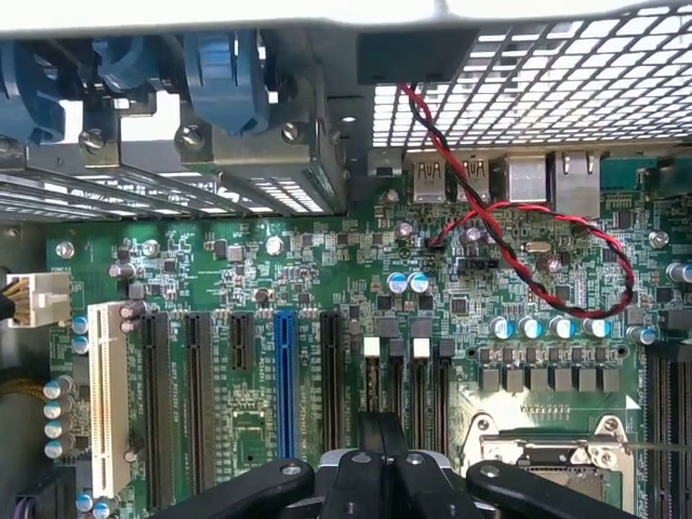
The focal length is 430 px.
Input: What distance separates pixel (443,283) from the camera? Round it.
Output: approximately 19 centimetres
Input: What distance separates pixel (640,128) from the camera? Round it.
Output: approximately 14 centimetres
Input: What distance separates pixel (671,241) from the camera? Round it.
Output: approximately 19 centimetres
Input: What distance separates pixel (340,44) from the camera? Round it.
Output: approximately 8 centimetres
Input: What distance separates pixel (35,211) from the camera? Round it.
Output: approximately 16 centimetres
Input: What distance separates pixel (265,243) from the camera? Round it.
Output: approximately 20 centimetres
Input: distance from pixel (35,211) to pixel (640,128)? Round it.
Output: approximately 22 centimetres
